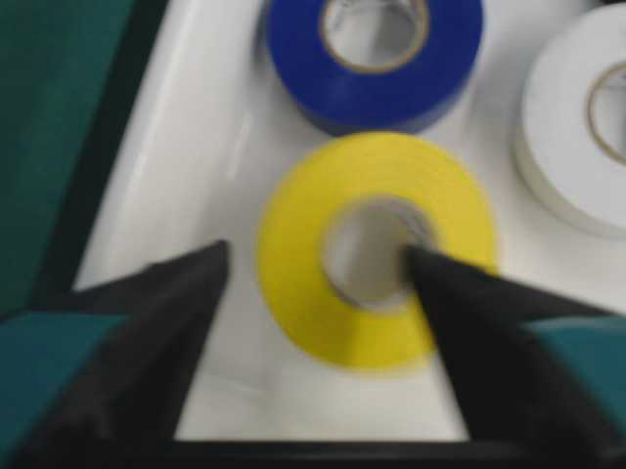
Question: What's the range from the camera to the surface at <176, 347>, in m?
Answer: 0.138 m.

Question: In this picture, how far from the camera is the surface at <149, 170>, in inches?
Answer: 7.7 in.

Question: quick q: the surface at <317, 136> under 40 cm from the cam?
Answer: Yes.

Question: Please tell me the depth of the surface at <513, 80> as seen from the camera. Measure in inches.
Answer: 8.8 in.

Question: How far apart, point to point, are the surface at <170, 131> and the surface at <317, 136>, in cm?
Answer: 5.5 cm.

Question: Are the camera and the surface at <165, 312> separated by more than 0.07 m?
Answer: Yes.

